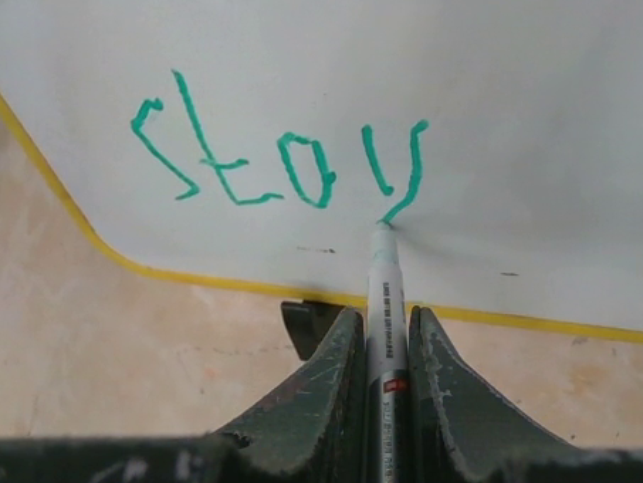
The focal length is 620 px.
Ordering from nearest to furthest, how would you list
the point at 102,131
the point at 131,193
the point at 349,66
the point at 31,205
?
the point at 349,66 < the point at 102,131 < the point at 131,193 < the point at 31,205

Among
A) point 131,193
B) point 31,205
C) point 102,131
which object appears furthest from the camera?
point 31,205

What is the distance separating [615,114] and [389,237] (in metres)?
0.076

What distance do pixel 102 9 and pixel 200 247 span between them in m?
0.097

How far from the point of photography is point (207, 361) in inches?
11.52

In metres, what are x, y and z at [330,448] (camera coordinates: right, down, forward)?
(0.001, 0.024, 0.072)

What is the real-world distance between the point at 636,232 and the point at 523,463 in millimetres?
156

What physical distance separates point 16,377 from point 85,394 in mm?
44

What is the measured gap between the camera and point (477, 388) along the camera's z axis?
3.65 inches

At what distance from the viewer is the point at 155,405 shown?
30.1 cm

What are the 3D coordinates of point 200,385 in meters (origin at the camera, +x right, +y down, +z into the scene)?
(-0.054, 0.066, 0.292)

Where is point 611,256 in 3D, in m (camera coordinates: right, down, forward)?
(0.087, 0.005, 0.175)

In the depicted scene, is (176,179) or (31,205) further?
(31,205)

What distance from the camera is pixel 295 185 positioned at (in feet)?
0.664

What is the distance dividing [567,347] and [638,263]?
6.7cm

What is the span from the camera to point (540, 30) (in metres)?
0.134

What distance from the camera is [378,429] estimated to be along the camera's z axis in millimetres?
94

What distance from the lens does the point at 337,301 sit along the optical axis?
0.788ft

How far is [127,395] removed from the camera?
308mm

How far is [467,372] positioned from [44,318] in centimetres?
28.4

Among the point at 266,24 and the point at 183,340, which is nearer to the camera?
the point at 266,24

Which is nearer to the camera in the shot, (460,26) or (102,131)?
(460,26)

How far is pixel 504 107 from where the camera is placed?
0.152 m
